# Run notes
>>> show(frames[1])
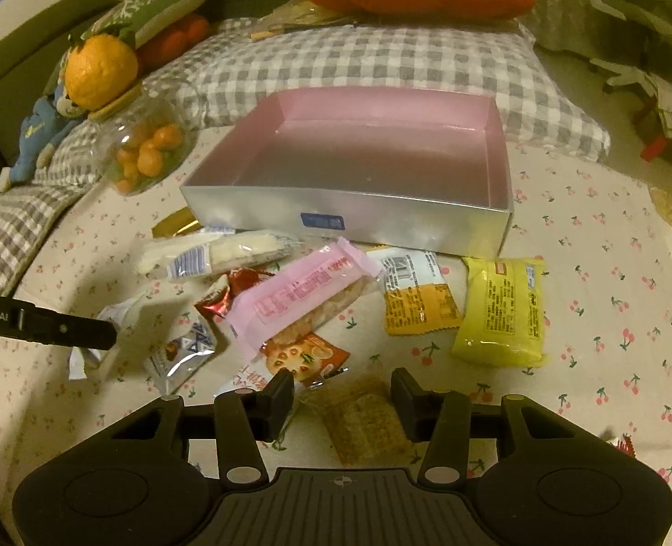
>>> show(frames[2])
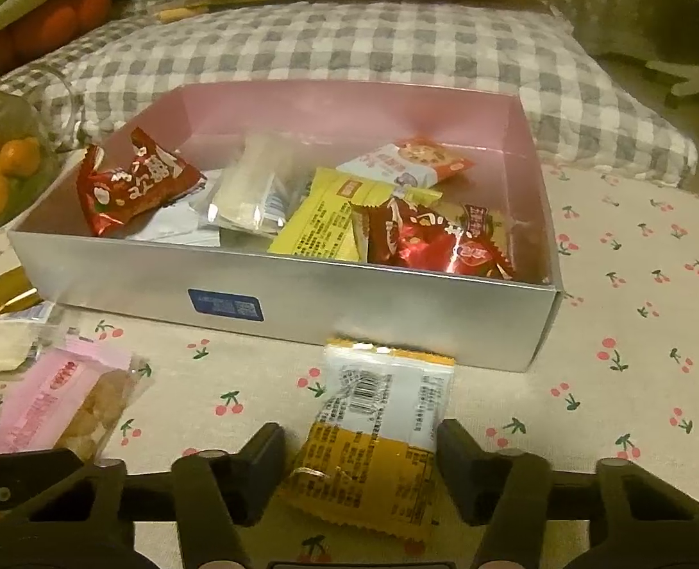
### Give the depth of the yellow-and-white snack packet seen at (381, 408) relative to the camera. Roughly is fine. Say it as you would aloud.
sixteen centimetres

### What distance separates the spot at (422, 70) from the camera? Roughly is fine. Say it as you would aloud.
thirty-one centimetres

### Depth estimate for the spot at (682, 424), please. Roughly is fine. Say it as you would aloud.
fifteen centimetres

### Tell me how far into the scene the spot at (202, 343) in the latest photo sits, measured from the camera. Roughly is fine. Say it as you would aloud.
twenty centimetres

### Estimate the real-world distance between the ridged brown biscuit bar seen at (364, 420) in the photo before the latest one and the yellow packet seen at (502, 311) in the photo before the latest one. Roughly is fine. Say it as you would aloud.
ten centimetres

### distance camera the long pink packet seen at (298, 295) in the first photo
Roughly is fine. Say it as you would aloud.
twenty centimetres

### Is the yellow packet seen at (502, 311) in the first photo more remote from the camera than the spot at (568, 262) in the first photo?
no

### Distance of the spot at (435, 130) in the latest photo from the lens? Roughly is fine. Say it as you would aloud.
thirty-two centimetres

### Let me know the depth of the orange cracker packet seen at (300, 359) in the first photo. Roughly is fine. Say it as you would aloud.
twenty centimetres

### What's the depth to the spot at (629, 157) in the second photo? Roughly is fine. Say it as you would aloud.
thirty centimetres

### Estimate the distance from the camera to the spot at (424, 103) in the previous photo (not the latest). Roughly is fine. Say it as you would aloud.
thirty-two centimetres

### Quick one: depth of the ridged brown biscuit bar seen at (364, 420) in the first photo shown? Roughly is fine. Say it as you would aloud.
eighteen centimetres

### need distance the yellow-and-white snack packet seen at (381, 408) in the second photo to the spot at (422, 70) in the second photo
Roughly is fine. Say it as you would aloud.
twenty-five centimetres

